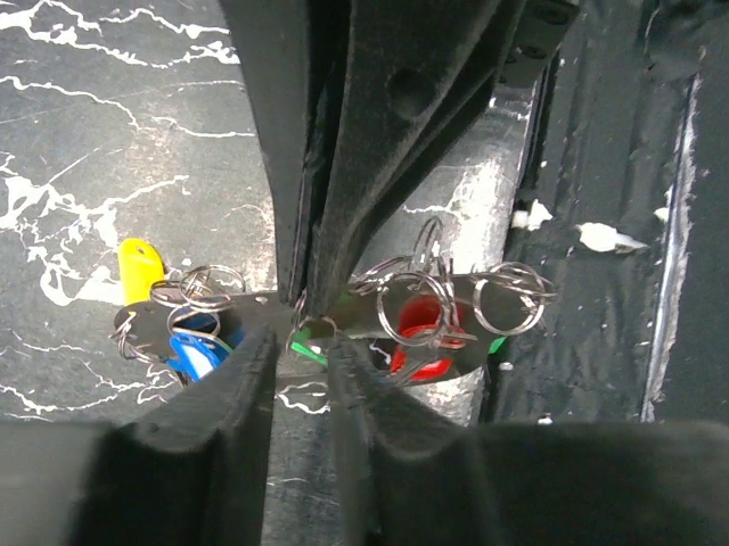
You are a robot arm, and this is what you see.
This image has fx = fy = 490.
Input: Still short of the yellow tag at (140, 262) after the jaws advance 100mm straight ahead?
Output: no
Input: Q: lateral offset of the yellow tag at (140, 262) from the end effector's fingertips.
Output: 77mm to the left
